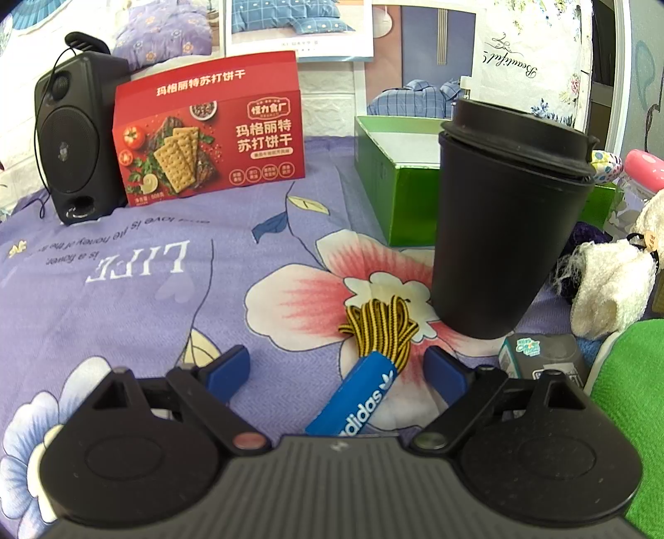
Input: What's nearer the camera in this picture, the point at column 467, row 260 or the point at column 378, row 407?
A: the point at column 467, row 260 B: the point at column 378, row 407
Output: B: the point at column 378, row 407
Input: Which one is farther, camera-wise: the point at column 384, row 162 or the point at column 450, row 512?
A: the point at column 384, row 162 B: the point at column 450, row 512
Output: A: the point at column 384, row 162
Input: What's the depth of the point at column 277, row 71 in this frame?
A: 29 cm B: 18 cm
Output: A: 29 cm
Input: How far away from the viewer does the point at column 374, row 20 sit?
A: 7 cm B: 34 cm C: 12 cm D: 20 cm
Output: B: 34 cm
